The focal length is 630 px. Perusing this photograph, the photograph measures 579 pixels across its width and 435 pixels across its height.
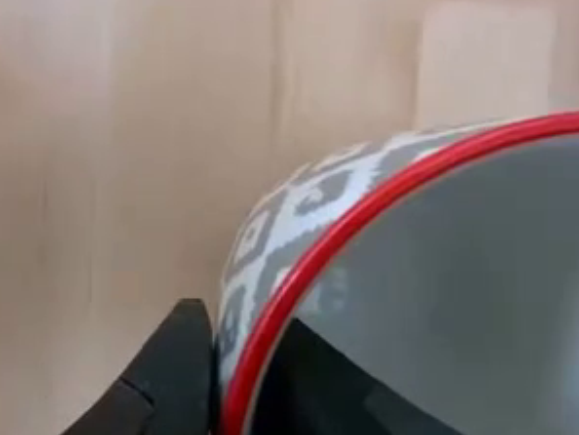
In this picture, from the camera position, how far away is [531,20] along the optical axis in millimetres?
203

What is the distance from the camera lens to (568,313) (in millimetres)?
132

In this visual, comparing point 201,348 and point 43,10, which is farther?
point 43,10

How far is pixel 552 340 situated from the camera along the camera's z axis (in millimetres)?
134

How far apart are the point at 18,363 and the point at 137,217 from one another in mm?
50

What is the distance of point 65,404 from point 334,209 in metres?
0.114

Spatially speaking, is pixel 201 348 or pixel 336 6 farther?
pixel 336 6

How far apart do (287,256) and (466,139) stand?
0.087ft

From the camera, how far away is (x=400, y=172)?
0.261ft

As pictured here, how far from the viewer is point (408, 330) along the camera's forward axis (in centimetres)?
13.4

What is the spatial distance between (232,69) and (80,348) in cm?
8.6

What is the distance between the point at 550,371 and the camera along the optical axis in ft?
0.440

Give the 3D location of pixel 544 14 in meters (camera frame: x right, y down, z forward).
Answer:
(0.075, -0.061, 0.205)

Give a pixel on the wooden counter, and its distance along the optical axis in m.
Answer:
(38, 98), 0.154 m

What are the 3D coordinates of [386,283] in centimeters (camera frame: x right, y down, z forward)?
(1.9, 1.3, 13.1)

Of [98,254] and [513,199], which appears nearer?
[513,199]

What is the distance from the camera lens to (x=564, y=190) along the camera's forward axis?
0.120 m

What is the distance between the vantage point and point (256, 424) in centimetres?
8.6
